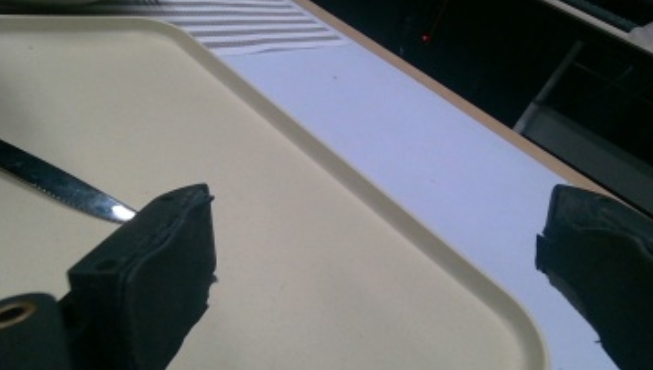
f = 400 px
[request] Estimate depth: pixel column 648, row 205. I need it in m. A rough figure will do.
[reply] 1.47m.
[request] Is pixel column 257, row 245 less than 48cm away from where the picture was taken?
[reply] Yes.
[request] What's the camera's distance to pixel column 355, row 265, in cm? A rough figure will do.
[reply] 22cm.
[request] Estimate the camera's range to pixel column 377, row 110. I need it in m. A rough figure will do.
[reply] 0.37m.
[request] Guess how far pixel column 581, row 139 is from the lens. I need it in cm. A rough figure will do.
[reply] 154cm.
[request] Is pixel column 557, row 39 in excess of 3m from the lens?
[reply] No.
